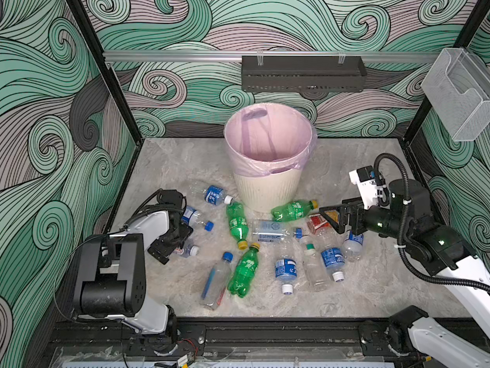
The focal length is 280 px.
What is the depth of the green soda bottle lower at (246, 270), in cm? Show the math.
Edges: (233, 295), (259, 244)
True size ≈ 16.3 cm
Apparent size = √((259 - 233)² + (295 - 244)²) = 57 px
Depth = focal length × true size / apparent size = 280 × 16.3 / 57 = 80.1 cm
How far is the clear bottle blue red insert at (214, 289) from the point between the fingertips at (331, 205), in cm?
42.8
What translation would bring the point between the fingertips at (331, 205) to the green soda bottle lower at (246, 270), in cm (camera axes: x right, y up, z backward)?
-22.1, -20.0, -10.1
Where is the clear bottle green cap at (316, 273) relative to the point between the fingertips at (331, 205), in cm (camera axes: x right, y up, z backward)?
-0.8, -23.2, -15.4
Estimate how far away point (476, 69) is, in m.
0.842
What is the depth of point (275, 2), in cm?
84.9
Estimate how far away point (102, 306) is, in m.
0.443
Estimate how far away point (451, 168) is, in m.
1.008
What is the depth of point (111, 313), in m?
0.454
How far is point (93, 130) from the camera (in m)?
0.955
